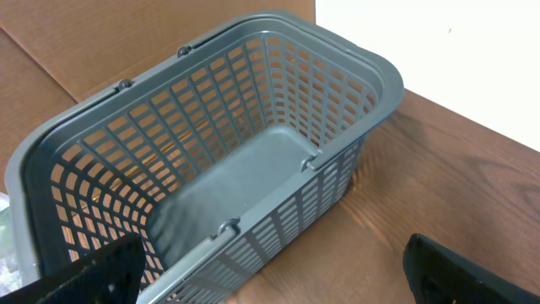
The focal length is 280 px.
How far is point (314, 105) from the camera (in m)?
0.505
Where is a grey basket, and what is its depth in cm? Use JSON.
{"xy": [201, 159], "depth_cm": 54.8}
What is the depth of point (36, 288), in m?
0.059
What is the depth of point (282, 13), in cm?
43.2
